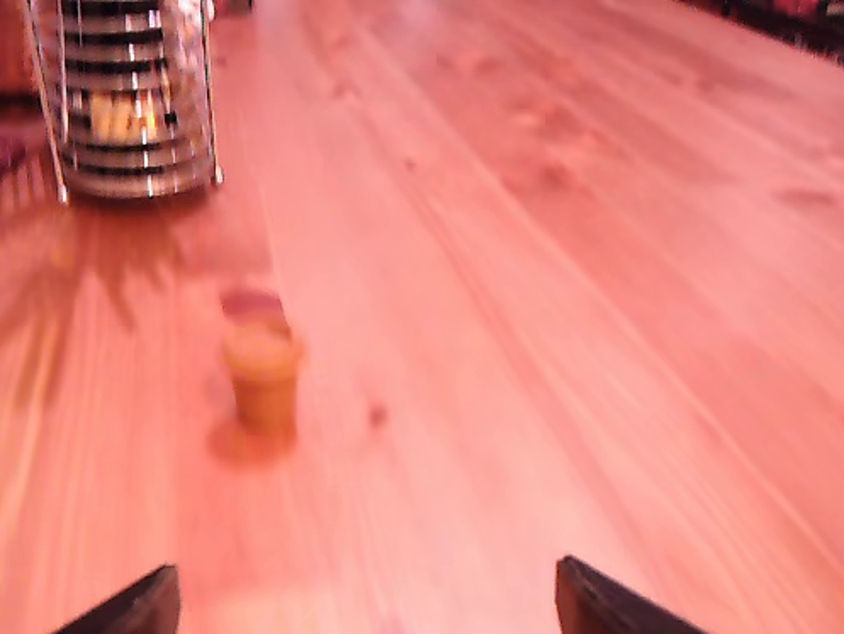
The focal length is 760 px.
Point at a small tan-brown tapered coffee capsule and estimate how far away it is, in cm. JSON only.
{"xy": [265, 352], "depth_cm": 24.6}
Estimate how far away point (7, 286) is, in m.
0.340
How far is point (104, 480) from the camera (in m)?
0.244
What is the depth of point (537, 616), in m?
0.205
